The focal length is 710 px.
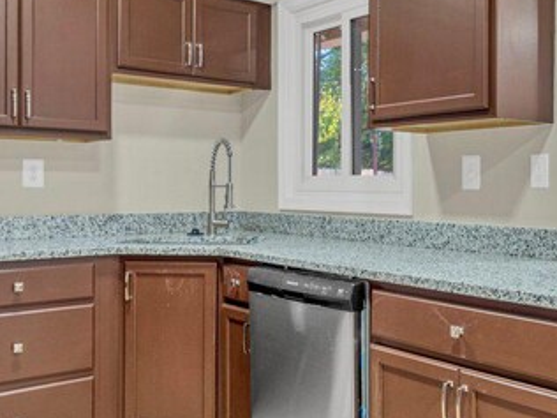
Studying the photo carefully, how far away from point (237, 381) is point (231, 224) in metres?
1.27

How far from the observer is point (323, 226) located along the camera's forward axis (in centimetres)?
340

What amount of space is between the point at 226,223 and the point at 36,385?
1.22 m

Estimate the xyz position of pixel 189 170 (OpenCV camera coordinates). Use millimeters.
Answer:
(-455, -201, 3827)

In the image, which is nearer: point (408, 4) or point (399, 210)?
point (408, 4)

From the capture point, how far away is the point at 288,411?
7.95 feet

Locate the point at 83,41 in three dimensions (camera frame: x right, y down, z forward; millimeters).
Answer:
(-822, -716, 3223)

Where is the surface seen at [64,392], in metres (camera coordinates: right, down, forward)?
(-0.82, 0.71, 2.86)

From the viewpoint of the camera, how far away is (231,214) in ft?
12.9

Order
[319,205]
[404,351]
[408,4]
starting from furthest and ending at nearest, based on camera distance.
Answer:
[319,205], [408,4], [404,351]

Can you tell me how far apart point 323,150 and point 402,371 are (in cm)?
182

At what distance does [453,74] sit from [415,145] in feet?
2.13

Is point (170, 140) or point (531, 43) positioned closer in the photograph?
point (531, 43)

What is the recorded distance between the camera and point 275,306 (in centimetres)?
248

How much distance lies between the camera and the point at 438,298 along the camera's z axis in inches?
74.4

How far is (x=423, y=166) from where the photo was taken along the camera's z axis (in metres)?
2.89

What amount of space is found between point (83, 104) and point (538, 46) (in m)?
1.93

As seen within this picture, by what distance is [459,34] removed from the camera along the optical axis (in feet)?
7.54

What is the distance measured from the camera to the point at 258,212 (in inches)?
153

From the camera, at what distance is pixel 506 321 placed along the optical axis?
1.68 metres

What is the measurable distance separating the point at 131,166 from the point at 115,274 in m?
0.85

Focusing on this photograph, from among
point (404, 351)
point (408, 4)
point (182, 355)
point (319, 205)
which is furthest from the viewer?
point (319, 205)

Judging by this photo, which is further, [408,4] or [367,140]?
[367,140]
